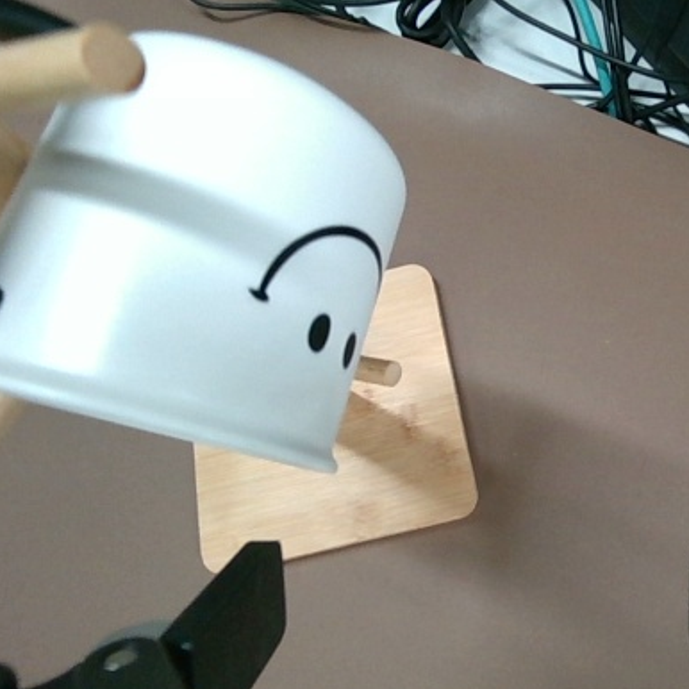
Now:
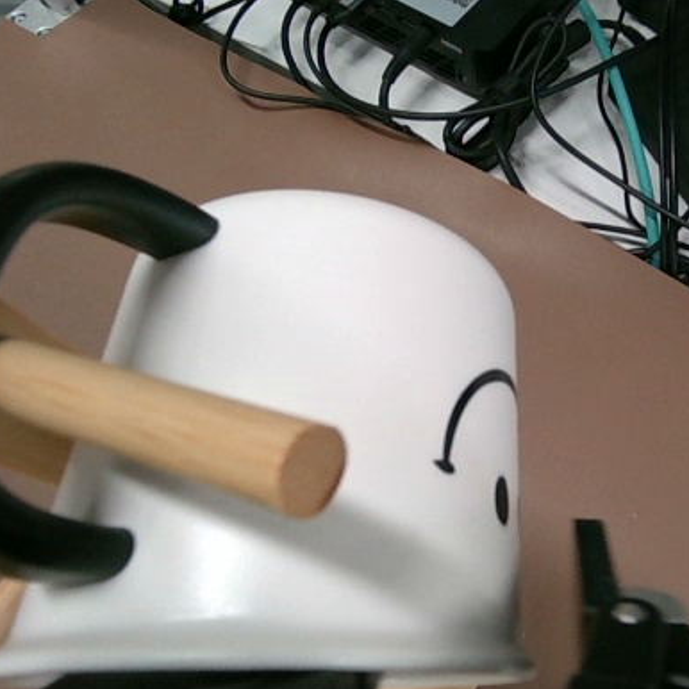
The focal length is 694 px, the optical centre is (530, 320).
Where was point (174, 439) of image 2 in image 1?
[23, 58]
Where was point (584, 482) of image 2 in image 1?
[558, 318]
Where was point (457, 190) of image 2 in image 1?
[416, 70]
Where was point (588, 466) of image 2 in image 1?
[560, 304]
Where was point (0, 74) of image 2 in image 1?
out of view
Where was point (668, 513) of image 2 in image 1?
[638, 335]
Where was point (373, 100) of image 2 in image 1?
out of view
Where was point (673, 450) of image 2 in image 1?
[639, 280]
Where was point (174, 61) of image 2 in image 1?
out of view
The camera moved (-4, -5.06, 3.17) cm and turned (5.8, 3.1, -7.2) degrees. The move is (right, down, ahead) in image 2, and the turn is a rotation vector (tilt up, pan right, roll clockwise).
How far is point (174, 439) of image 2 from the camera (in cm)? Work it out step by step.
Same point in image 1: (23, 58)
Lens distortion: small
Without the rotation = (23, 58) rotated by (-5.8, -3.1, 7.2) degrees = (17, 64)
Parallax in y = 64 - 439 = -375 px
Pixels from centre = 64 - 320 = -256 px
Depth = (focal length × move down - pixels from centre × move ahead) / parallax = (694 × (-5.06) - (-256) × 3.17) / (-375) = (-3511.64 - (-811.52)) / (-375) = -2700.12 / (-375) = 7.2 cm
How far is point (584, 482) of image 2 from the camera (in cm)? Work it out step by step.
Same point in image 1: (558, 318)
Lens distortion: small
Without the rotation = (558, 318) rotated by (-5.8, -3.1, 7.2) degrees = (516, 389)
Parallax in y = 389 - 482 = -93 px
Pixels from centre = 389 - 320 = 69 px
Depth = (focal length × move down - pixels from centre × move ahead) / parallax = (694 × (-5.06) - 69 × 3.17) / (-93) = (-3511.64 - 218.73) / (-93) = -3730.37 / (-93) = 40.1 cm
